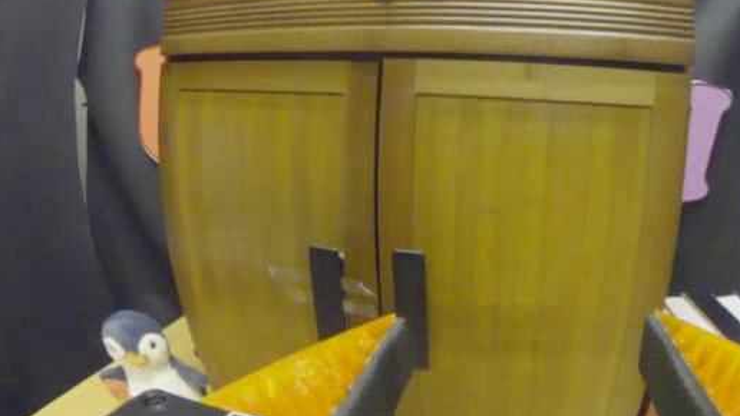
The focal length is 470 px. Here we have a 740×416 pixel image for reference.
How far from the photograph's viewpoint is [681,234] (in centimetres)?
86.1

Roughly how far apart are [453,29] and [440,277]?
0.868ft

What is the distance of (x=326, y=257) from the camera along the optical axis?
437mm

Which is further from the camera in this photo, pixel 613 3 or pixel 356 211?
pixel 356 211

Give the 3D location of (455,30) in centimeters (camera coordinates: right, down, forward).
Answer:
(6.8, -17.5, 36.8)

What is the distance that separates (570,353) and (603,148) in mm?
244

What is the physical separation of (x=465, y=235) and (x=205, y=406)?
34.8 centimetres

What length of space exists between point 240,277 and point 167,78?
0.272 m

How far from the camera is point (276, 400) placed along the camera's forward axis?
4.43 inches

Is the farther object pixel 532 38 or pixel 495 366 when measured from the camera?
pixel 495 366

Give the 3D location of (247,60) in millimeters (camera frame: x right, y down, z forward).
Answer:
(-139, -165, 453)

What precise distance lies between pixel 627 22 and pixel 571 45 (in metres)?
0.057

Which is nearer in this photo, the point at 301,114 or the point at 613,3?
the point at 613,3

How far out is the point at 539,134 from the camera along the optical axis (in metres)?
0.370

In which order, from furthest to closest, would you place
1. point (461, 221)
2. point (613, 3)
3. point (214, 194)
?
point (214, 194), point (461, 221), point (613, 3)

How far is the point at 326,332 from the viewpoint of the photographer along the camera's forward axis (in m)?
0.465

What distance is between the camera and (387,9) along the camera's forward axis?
0.384 m

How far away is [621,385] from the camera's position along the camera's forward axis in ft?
1.357

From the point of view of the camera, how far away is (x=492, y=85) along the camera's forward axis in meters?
0.374

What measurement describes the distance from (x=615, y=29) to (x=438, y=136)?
0.637 ft

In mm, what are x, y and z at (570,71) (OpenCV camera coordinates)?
(167, -133, 345)

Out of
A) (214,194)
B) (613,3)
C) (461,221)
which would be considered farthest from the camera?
(214,194)

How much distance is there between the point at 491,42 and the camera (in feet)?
1.180
